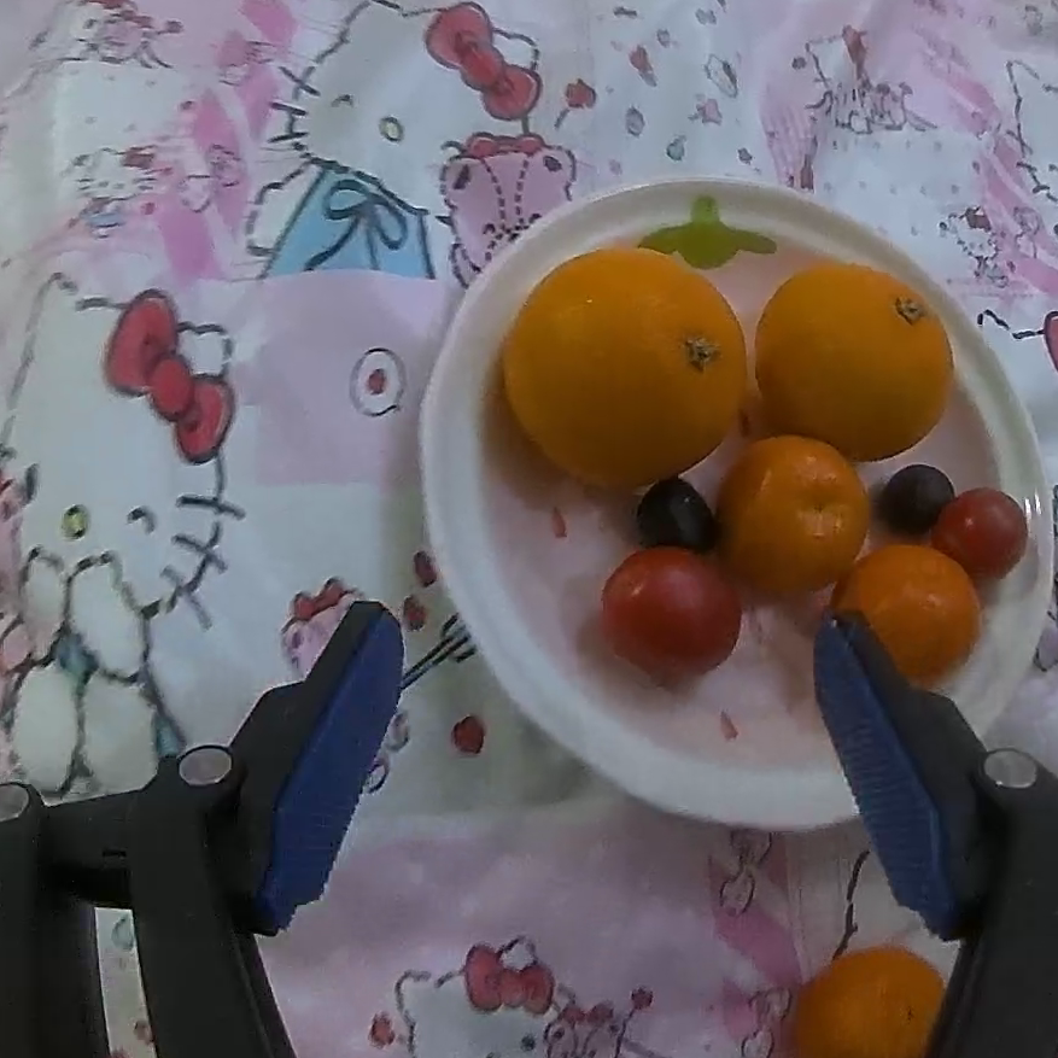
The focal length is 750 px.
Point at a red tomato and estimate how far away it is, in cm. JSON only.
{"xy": [671, 611], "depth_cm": 17.7}
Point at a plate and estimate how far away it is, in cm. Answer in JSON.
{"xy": [731, 747], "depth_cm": 18.0}
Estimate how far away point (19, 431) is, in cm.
15.4
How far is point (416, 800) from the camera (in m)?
0.169
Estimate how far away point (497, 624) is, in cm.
16.8
